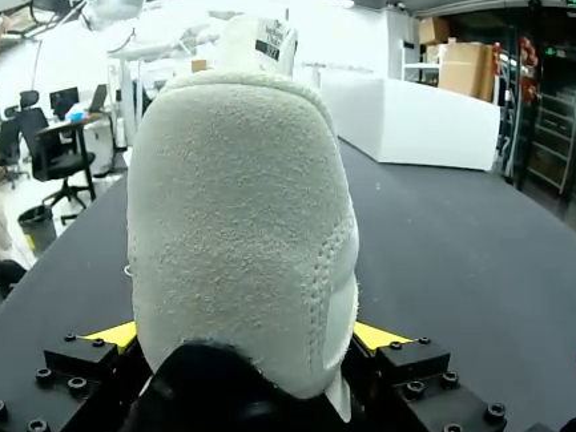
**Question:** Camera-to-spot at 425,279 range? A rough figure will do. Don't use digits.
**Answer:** eighteen centimetres

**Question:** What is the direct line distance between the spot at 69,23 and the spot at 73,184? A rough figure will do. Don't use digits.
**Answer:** three hundred sixty-six centimetres

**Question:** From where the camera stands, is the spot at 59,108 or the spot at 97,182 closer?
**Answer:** the spot at 97,182

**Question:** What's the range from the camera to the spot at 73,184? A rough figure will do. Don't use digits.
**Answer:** two hundred two centimetres

